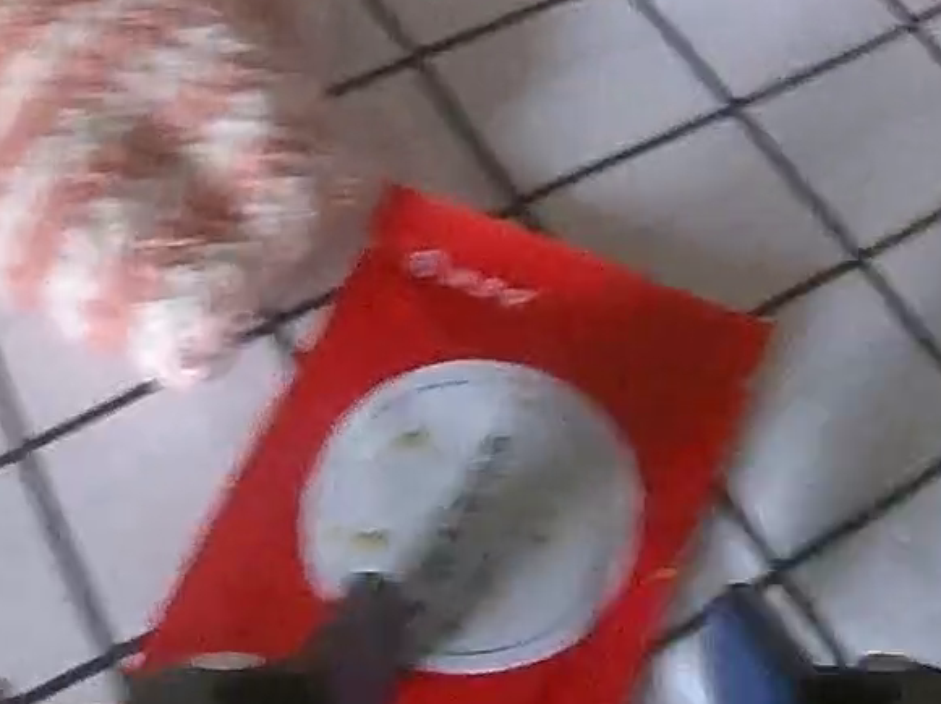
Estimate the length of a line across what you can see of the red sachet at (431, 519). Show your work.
True size ~ 7.0 cm
Opposite edges: (258, 440), (658, 623)
Apparent size = sqrt((658 - 258)**2 + (623 - 440)**2) = 440 px
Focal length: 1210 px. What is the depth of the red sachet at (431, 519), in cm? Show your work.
Distance = focal length * true size / apparent size = 1210 * 7.0 / 440 = 19.2 cm
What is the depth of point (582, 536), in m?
0.186
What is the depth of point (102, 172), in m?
0.183
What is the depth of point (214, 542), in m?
0.183
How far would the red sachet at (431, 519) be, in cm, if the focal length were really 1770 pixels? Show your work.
Distance = focal length * true size / apparent size = 1770 * 7.0 / 440 = 28.2 cm
